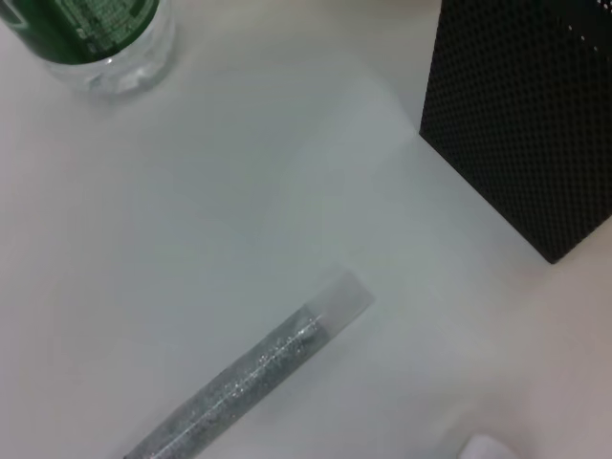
**Question:** If I'm looking through this camera, how far away is the point at [456, 46]?
A) 9.0 cm B) 16.5 cm
**Answer:** B

**Question:** Is the camera more than 20 cm away from the point at [7, 140]?
A) No B) Yes
**Answer:** B

**Question:** Pick the nearer of the point at [448, 433] and the point at [45, 165].
A) the point at [45, 165] B) the point at [448, 433]
**Answer:** B

**Question:** Checking: how far is the point at [77, 311] from my camera right now?
A) 47.0 cm B) 100.8 cm C) 21.9 cm
**Answer:** C

